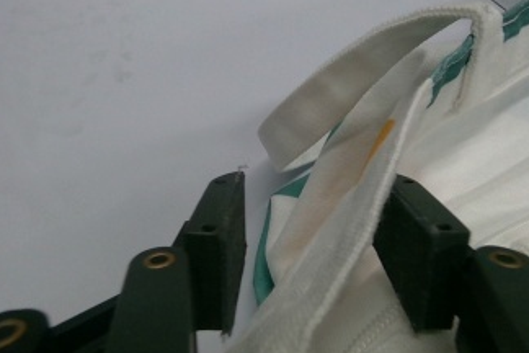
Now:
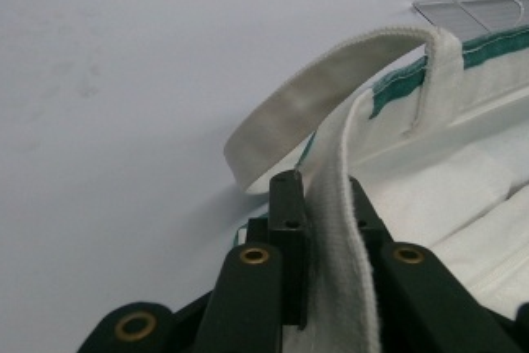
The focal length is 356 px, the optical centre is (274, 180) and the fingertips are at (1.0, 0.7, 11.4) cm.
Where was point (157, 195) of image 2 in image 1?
[195, 173]
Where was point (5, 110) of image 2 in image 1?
[50, 98]
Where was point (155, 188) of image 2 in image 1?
[193, 167]
